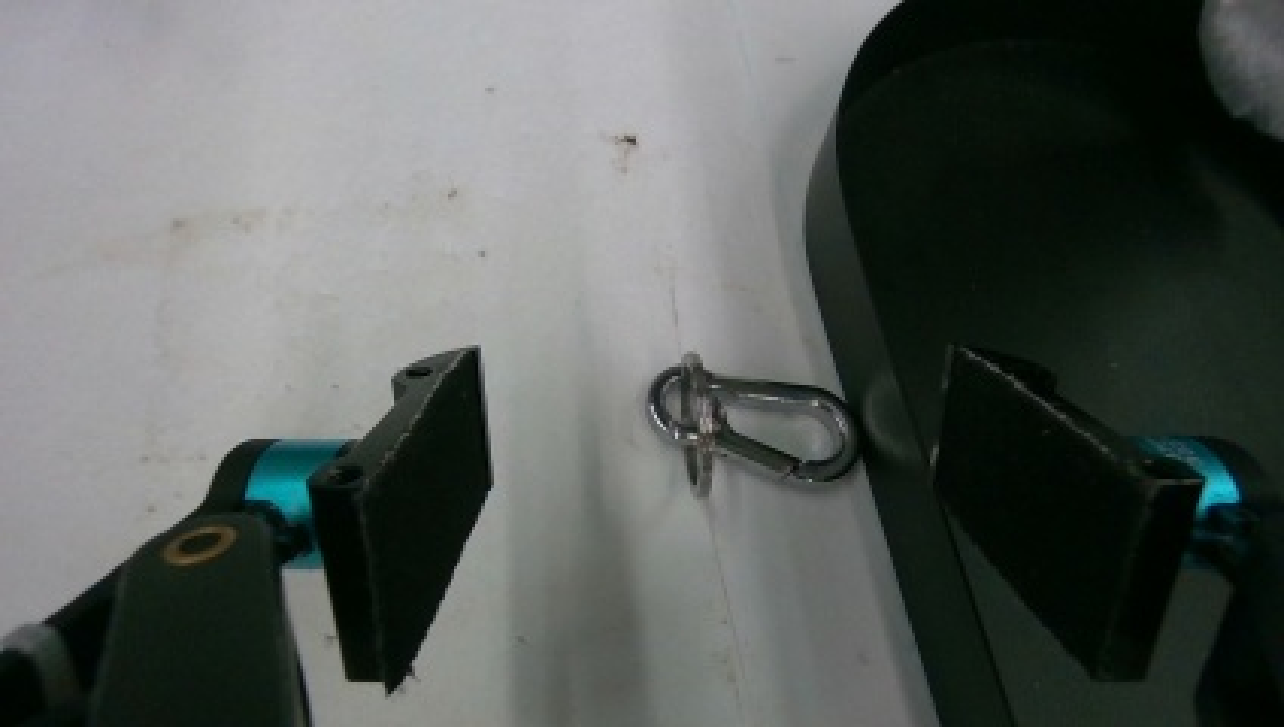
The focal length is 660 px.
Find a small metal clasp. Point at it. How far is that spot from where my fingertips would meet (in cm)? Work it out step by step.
Where the fingertips would meet: pixel (694, 401), depth ≈ 11.2 cm
Small metal clasp: pixel (701, 431), depth ≈ 14.9 cm
Forward = object depth − fingertip depth = 14.9 − 11.2 = 3.7 cm
Right of the fingertips ≈ 0.5 cm
Down from the fingertips ≈ 0.9 cm
Straight-line distance = √(forward² + right² + down²) = √(3.7² + 0.5² + 0.9²) = 3.8 cm
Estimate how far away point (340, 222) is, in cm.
17.0
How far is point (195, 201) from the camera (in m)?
0.172
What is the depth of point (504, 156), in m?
0.180
